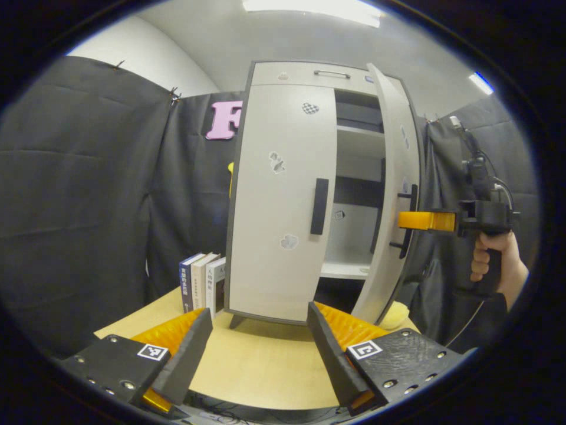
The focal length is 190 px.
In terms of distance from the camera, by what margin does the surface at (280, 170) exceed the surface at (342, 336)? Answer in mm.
420 millimetres
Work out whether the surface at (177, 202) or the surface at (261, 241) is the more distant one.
the surface at (177, 202)
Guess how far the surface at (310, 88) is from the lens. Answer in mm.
477 millimetres
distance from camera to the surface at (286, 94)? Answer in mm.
488 millimetres
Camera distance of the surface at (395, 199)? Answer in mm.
370 millimetres
